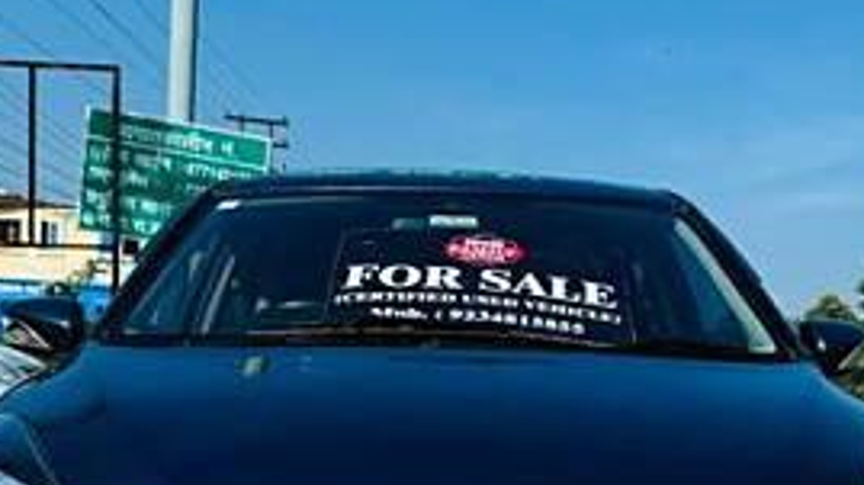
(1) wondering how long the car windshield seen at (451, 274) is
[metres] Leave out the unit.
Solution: 1.3
